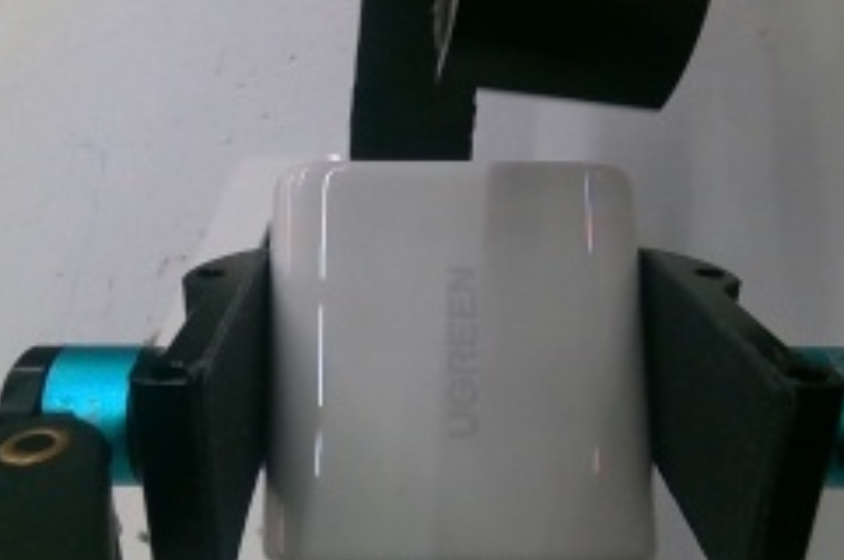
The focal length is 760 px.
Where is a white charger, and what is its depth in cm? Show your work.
Pixel: (460, 449)
Edges: (274, 364), (639, 364)
Span in the image = 639 - 274 = 365 px
Physical span ~ 4.0 cm
Depth = focal length * physical span / span in the image = 760 * 4.0 / 365 = 8.3 cm
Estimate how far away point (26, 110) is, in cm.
42.5
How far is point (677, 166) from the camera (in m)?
0.198
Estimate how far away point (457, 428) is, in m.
0.080
